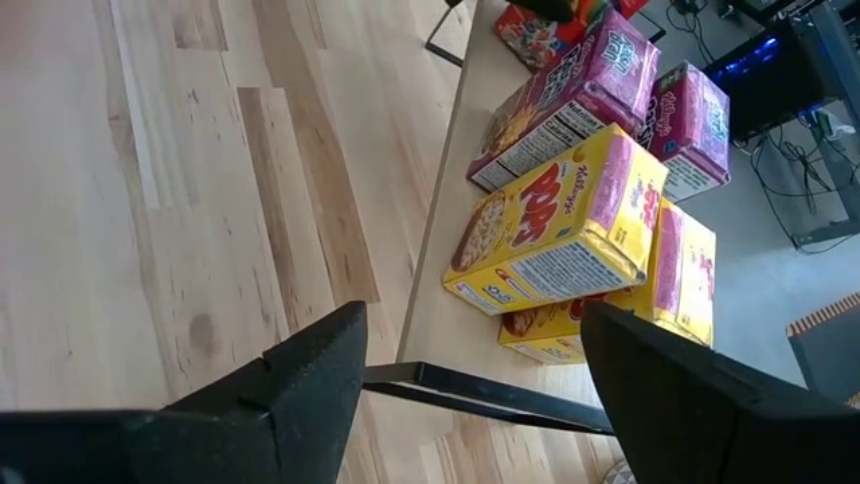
Query: Where, left or right, would the magenta Raisin Bran box near x=586, y=93 be in a top-bottom flipped copy of the picture?
[A] left
[B] right
Result: B
Query: Suppose the magenta Raisin Bran box near x=586, y=93 gets flicked horizontally so it crosses the whole picture before leaving. Does it go right or left?
[A] right
[B] left
Result: B
